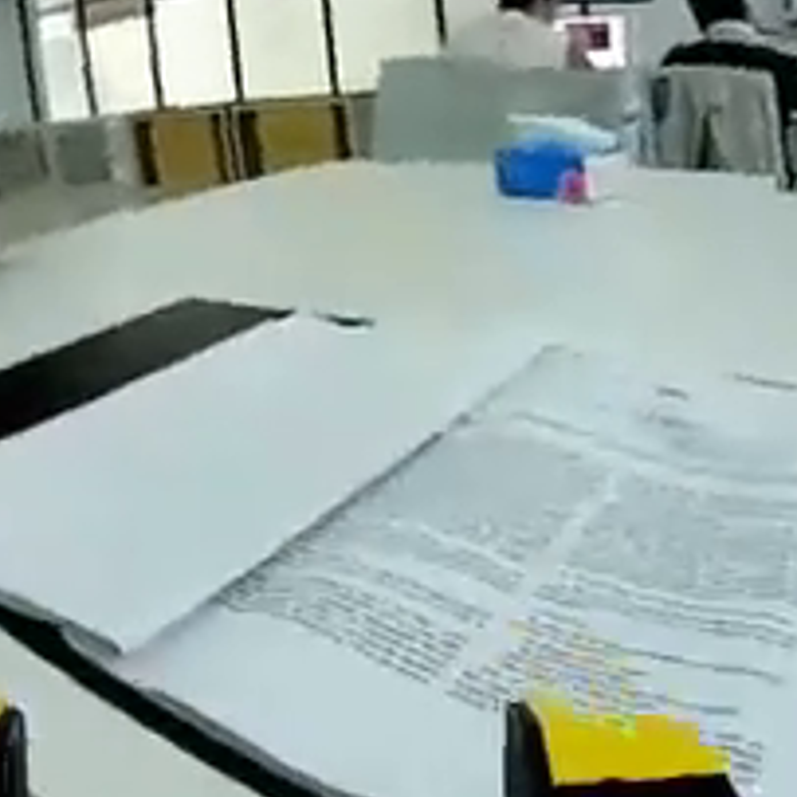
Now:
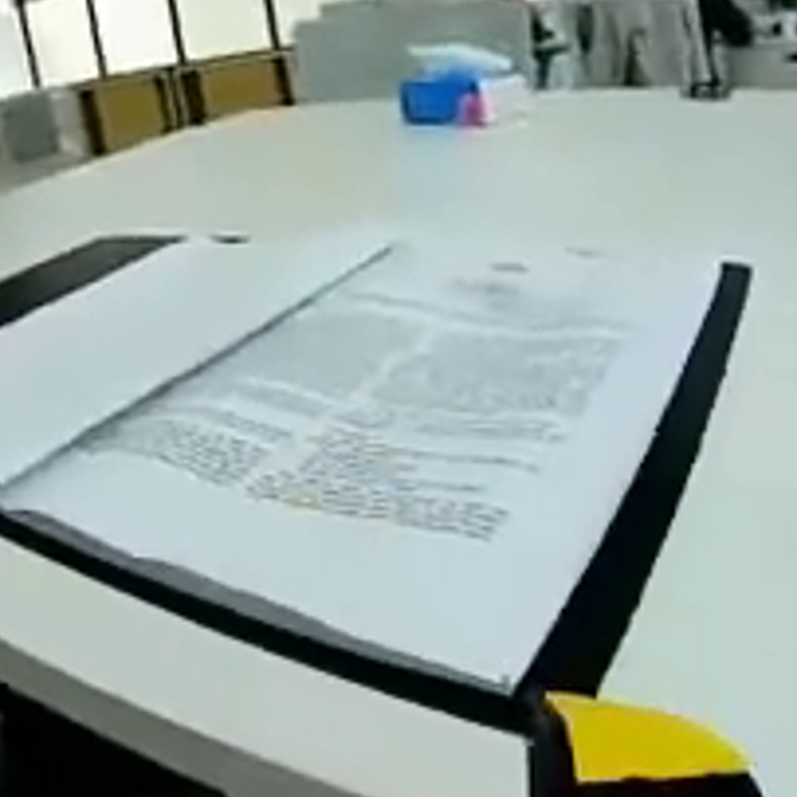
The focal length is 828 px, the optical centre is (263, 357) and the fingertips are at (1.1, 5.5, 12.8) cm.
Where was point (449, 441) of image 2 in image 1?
[674, 636]
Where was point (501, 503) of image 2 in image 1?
[757, 733]
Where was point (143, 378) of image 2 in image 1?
[287, 516]
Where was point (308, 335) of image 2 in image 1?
[473, 466]
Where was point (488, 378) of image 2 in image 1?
[697, 549]
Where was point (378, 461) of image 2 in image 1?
[600, 662]
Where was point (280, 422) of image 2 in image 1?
[468, 594]
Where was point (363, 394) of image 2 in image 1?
[556, 559]
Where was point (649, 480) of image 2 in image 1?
out of view
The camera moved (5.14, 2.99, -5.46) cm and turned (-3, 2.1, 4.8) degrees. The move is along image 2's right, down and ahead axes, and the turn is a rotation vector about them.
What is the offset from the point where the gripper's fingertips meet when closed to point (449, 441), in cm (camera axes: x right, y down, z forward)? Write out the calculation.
Same point in image 1: (674, 636)
Lens distortion: too large to triangulate
Depth ~ 26.0 cm
Right of the camera ~ 6.0 cm
Down from the camera ~ 2.7 cm
From the fingertips = (right, down, depth) - fingertips = (6.0, 2.7, 26.0) - (1.1, 5.5, 12.8) = (4.9, -2.8, 13.2) cm
Between the fingers? no
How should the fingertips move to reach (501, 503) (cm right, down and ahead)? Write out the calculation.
Same point in image 1: (757, 733)
Lens distortion: too large to triangulate
Depth ~ 22.3 cm
Right of the camera ~ 6.7 cm
Down from the camera ~ 4.1 cm
From the fingertips = (right, down, depth) - fingertips = (6.7, 4.1, 22.3) - (1.1, 5.5, 12.8) = (5.6, -1.4, 9.5) cm
Between the fingers? no
